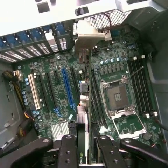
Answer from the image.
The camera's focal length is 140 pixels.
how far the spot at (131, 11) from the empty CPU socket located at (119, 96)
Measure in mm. 188
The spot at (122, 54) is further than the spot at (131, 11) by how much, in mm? 89
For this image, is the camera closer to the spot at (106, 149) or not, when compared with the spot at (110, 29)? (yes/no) Yes.
